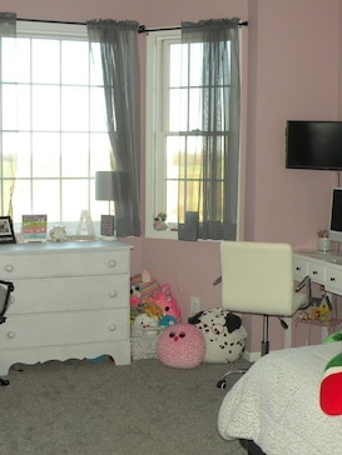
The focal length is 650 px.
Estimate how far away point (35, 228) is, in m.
4.82
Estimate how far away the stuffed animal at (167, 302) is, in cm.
501.2
